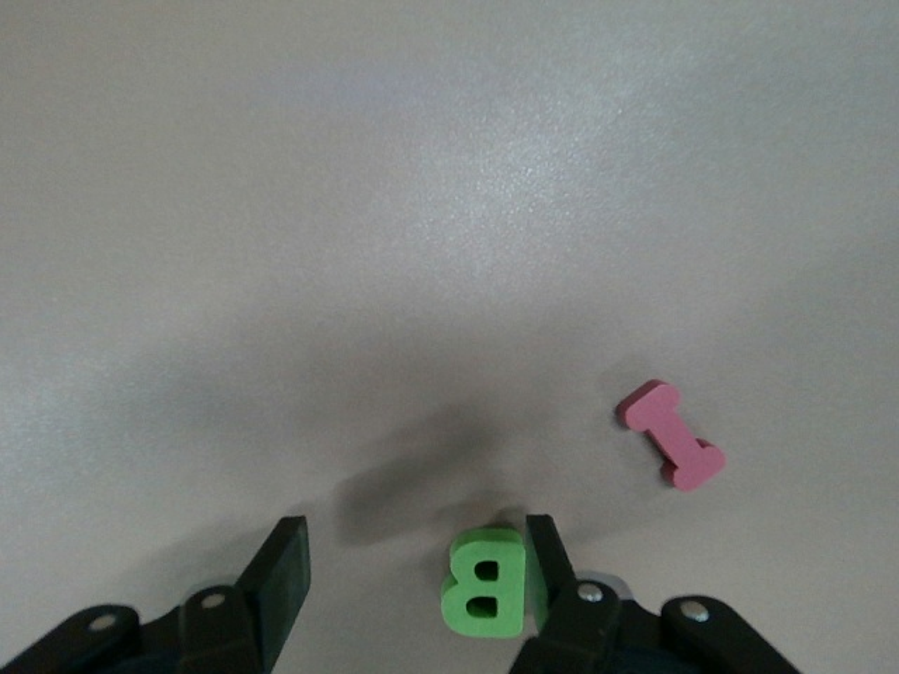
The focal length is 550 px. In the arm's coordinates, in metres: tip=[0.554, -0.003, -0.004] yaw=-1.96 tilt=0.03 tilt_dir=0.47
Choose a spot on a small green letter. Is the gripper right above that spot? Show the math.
Small green letter: at (482, 603)
Going straight down, the gripper lands at: (417, 533)
Offset right in the picture ≈ 0.019 m
Offset up in the picture ≈ -0.022 m
Picture right, in the arm's axes = (cos(yaw), sin(yaw)) = (cos(-1.96), sin(-1.96)) = (-0.379, -0.925)
Picture up, in the arm's axes = (-sin(yaw), cos(yaw)) = (0.925, -0.379)
Move = offset right * picture right + offset up * picture up = 0.019 * (-0.379, -0.925) + (-0.022) * (0.925, -0.379) = (-0.028, -0.009) m
New position = tip + move = (0.554, -0.003) + (-0.028, -0.009) = (0.526, -0.012) m
Distance to move = sqrt((-0.028)^2 + (-0.009)^2) = 0.029 m
Lined up (within 0.02 m)? 0.029 >= 0.02, so no
